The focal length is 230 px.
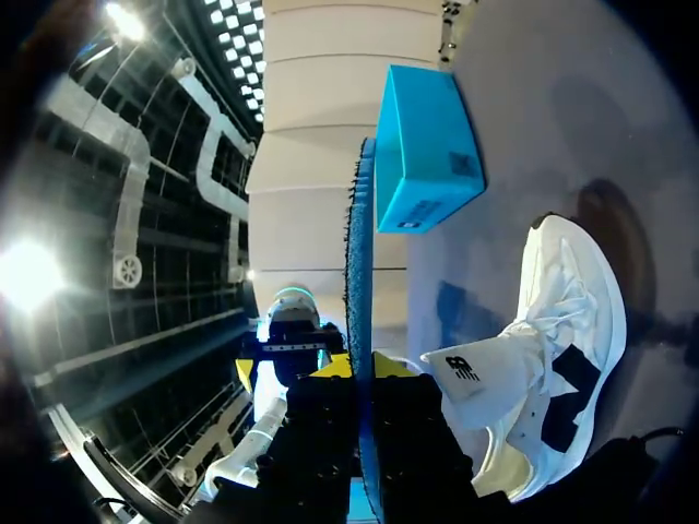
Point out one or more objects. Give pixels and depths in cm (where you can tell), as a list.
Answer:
- insole [358, 273]
- white shoe [552, 340]: 11.9 cm

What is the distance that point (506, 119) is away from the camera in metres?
0.233

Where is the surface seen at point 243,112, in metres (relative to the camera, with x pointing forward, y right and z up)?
(4.644, -3.391, 4.334)

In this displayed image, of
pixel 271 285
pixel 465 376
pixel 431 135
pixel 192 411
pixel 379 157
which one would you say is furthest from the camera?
pixel 192 411

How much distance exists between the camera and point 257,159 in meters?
1.753

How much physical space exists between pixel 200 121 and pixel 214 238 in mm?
3198

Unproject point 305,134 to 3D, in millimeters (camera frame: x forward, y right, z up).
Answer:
(1862, -565, 1267)

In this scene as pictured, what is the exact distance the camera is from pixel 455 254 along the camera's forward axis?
0.459 meters

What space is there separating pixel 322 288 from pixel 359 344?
6.137ft

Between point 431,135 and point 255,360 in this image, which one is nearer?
point 255,360

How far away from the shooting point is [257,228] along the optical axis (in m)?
1.787

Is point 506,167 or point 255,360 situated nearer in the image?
point 255,360

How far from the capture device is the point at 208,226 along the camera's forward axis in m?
4.927

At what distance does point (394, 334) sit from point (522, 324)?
192.7 cm

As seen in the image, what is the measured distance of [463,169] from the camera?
0.321 m

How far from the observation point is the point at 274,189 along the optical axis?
66.39 inches

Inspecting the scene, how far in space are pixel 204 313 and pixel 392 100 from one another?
6.440 meters

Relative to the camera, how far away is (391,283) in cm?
192.5
